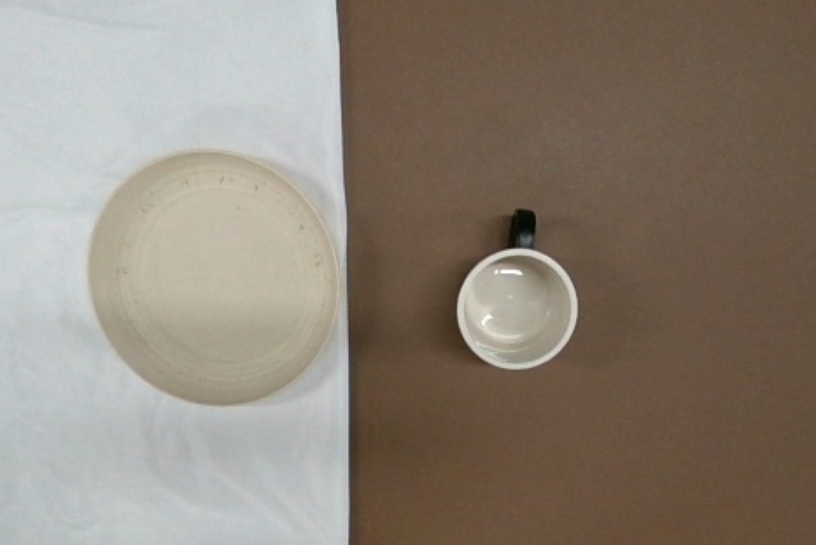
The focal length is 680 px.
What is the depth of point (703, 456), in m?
0.642
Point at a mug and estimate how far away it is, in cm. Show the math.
Pixel: (517, 305)
Edges: (480, 358), (554, 260)
Size in the image = sqrt((554 - 480)**2 + (358 - 260)**2) = 123 px
True size ~ 10.7 cm
Distance from the camera = focal length * true size / size in the image = 680 * 10.7 / 123 = 59.2 cm
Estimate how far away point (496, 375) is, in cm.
63.5
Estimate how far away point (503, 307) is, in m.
0.615
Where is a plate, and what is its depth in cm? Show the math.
Pixel: (212, 254)
Edges: (214, 151), (214, 403)
Size in the image = 403 - 151 = 252 px
True size ~ 22.6 cm
Distance from the camera = focal length * true size / size in the image = 680 * 22.6 / 252 = 61.0 cm
